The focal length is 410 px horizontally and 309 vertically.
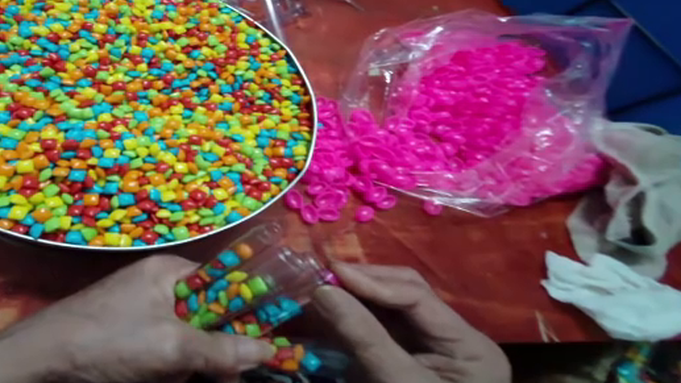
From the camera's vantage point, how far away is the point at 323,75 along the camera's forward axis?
40.6 cm

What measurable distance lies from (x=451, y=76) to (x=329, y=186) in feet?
0.650

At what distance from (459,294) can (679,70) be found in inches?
14.16

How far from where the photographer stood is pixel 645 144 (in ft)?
1.539

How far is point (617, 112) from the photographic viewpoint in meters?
0.533

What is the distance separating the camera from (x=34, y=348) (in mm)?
164

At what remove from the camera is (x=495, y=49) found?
459 millimetres

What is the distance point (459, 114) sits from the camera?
0.448 metres

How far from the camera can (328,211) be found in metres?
0.345

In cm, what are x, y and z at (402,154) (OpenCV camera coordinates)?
(4.6, -4.1, 37.9)

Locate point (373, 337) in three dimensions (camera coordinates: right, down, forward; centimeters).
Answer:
(0.9, 8.4, 23.2)

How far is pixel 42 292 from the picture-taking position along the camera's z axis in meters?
0.228

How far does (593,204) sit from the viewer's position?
0.490 metres

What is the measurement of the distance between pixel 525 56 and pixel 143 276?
439mm

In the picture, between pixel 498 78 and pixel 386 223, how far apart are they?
217 mm

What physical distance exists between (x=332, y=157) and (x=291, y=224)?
3.03 inches

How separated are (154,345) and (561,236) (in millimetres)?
378

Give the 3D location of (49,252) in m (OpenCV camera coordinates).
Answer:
(-0.172, 0.057, 0.231)
